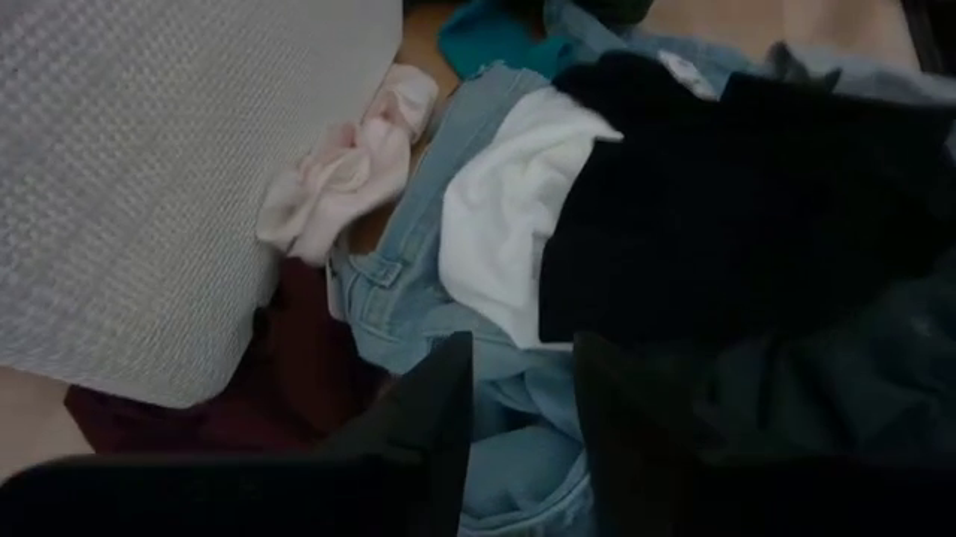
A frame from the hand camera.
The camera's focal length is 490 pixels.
Need the left-right offset of the black garment at (747, 194) wrt the fingertips. No need to be exact.
right 100 mm
Is the white bin at (150, 179) rightward of where the gripper currently is?
no
Please report the distance between the lens and the black garment at (747, 194). No need to be exact.
200 mm
